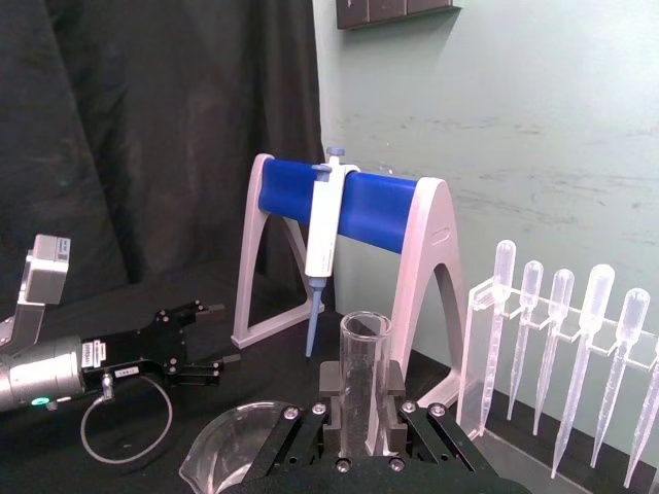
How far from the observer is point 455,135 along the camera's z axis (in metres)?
0.75

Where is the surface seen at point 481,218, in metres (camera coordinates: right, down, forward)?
(0.285, -0.054, 0.758)

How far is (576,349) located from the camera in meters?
0.71

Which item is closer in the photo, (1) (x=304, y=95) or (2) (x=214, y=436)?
(2) (x=214, y=436)

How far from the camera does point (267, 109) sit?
0.87 meters

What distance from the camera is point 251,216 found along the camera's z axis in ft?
1.83

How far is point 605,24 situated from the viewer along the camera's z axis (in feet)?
1.77

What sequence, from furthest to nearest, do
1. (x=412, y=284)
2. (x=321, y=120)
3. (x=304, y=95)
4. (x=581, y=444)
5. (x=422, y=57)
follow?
(x=321, y=120) > (x=304, y=95) > (x=422, y=57) > (x=581, y=444) > (x=412, y=284)

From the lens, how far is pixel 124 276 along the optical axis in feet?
2.63

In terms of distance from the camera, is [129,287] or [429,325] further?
[429,325]

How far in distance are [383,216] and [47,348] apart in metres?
0.34

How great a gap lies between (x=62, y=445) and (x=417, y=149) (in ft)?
2.40

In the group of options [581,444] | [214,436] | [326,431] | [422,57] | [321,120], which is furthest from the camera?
[321,120]

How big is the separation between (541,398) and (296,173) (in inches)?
13.72

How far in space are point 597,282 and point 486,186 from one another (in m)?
0.48

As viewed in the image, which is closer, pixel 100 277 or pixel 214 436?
pixel 214 436

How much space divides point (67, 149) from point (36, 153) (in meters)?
0.04

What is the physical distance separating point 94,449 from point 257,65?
2.387ft

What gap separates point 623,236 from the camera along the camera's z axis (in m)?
0.60

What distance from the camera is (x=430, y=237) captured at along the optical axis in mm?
363

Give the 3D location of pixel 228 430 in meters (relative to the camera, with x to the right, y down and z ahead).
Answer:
(-0.078, 0.142, 0.313)

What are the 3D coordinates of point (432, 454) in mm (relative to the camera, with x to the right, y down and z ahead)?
(31, 62, 120)

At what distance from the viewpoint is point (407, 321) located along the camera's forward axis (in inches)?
14.61
